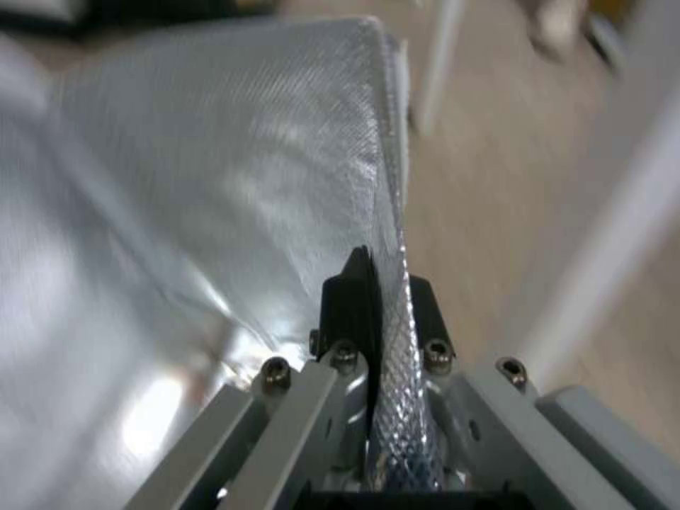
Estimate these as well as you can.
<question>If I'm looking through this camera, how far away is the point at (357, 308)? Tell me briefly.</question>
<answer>The depth of the point at (357, 308) is 10.8 centimetres.</answer>
